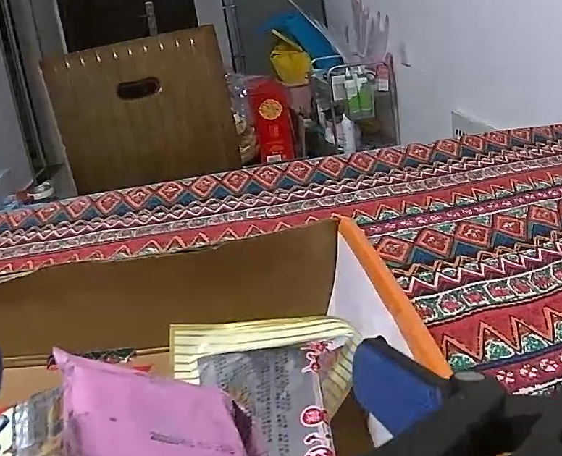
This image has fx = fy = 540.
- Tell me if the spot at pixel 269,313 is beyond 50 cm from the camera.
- Nope
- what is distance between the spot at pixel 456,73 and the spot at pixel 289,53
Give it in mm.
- 1328 mm
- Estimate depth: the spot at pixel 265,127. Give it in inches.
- 72.5 in
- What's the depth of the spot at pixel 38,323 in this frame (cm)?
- 29.9 cm
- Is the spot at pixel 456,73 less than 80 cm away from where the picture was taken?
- Nope
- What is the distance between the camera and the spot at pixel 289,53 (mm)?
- 2590 mm
